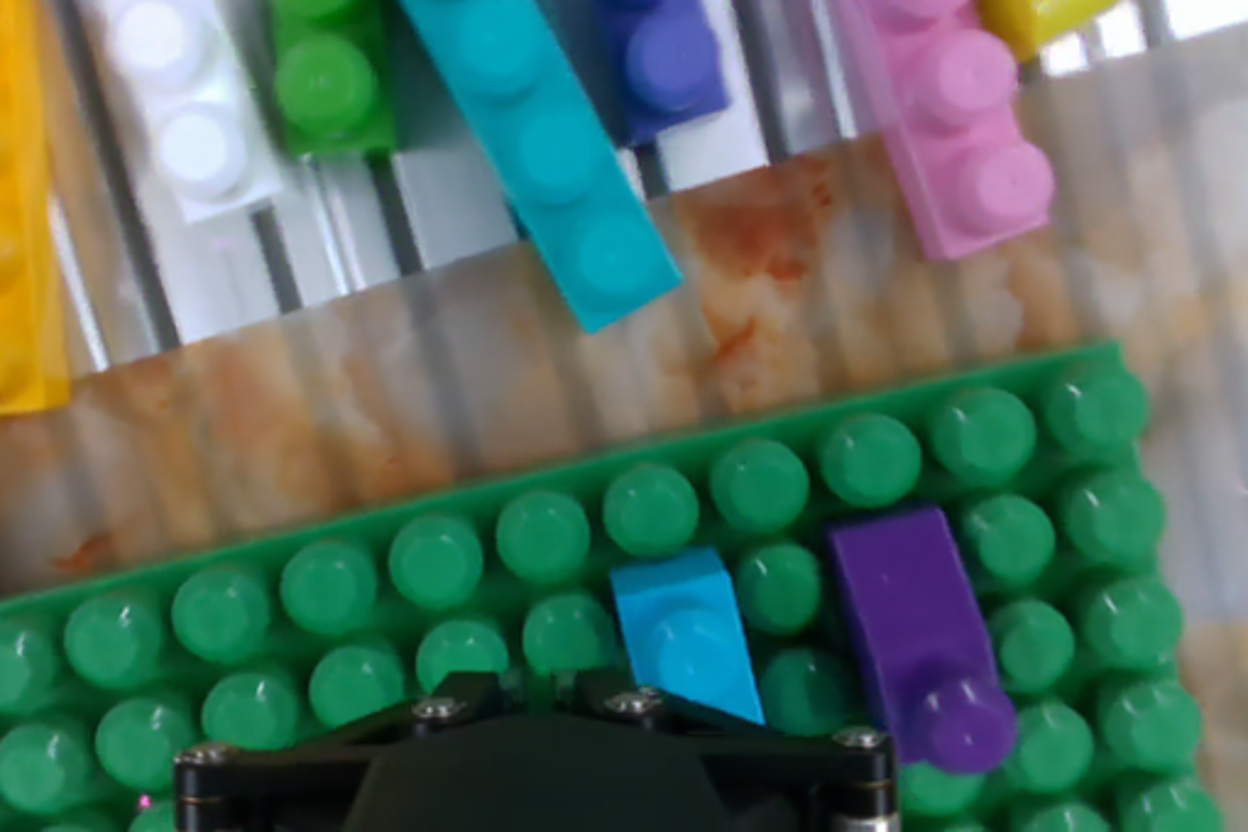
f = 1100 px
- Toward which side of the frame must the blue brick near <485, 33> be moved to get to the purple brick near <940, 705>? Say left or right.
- right
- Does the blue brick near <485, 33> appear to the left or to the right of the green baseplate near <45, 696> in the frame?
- right
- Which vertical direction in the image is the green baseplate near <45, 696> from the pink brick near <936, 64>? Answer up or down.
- down
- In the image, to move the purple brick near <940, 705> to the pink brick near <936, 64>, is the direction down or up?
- up
